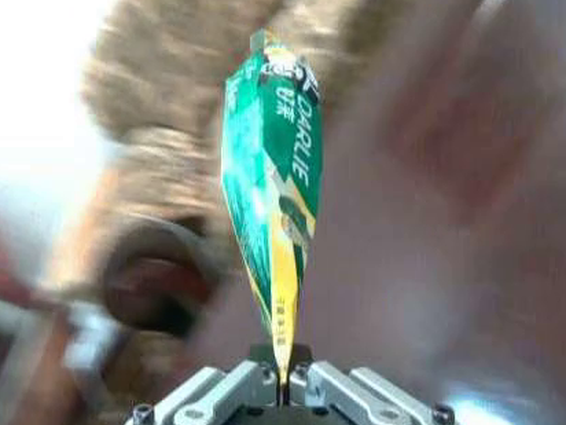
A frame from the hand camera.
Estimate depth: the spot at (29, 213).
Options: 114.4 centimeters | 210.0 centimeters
210.0 centimeters
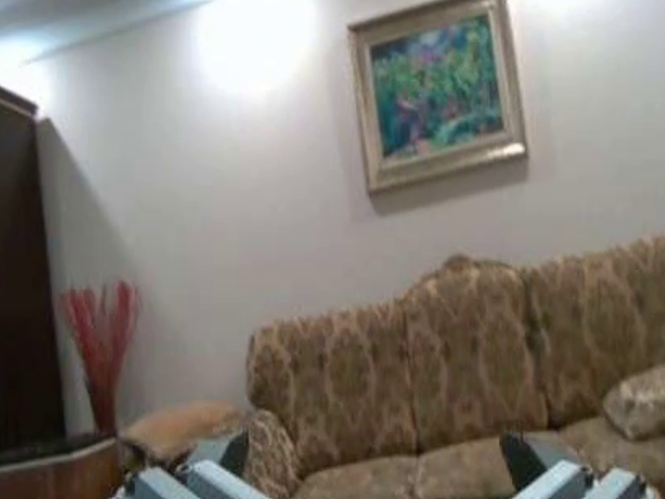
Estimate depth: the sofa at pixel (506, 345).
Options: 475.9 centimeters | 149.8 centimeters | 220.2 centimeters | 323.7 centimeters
220.2 centimeters
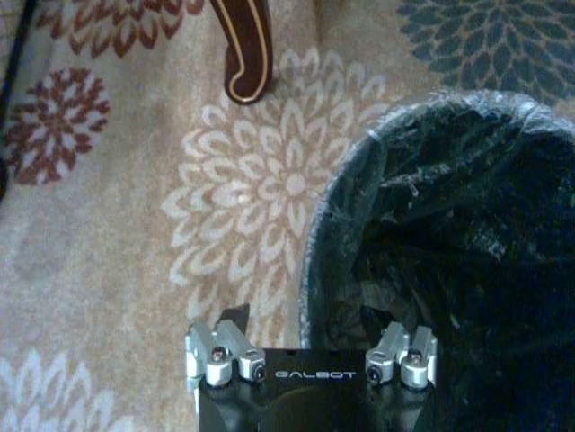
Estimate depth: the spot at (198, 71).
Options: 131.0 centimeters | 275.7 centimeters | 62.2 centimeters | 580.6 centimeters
62.2 centimeters
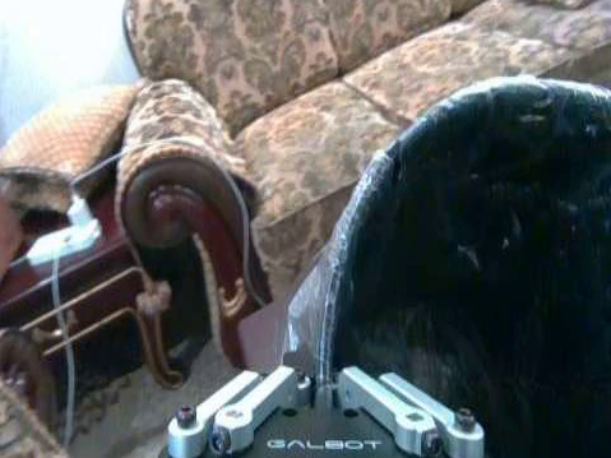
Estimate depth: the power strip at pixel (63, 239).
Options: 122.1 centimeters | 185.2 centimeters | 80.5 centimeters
122.1 centimeters
